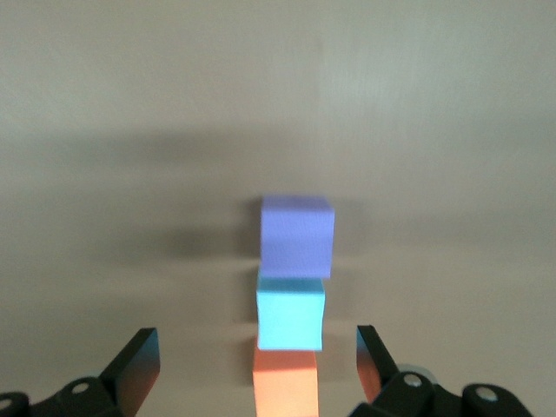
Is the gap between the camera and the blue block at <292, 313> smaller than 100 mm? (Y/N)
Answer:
N.
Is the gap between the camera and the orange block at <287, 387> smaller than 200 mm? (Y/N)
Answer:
N.
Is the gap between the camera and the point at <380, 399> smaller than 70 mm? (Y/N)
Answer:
N.
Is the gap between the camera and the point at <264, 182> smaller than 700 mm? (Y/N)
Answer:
Y.
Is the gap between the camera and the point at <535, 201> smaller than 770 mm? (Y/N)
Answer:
Y.
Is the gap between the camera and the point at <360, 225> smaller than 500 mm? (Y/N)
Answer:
Y.
